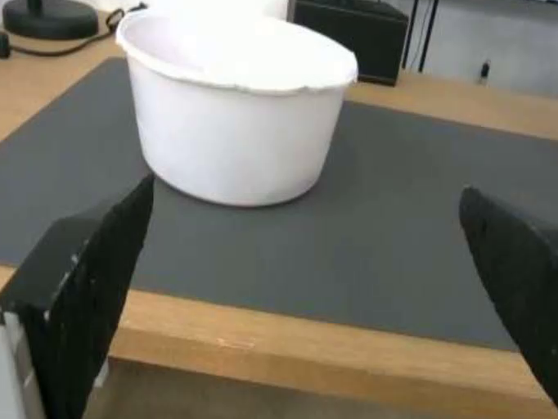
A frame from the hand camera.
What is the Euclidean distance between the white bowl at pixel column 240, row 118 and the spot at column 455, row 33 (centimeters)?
I'd say 312 cm.
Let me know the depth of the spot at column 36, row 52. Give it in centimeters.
The camera is 56 cm from the spot at column 36, row 52.
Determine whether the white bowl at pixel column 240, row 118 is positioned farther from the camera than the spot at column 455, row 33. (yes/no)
no
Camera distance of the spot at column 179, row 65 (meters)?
0.46 m from the camera.
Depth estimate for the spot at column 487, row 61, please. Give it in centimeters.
Maybe 305 cm.
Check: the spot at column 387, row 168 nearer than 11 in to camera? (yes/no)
no
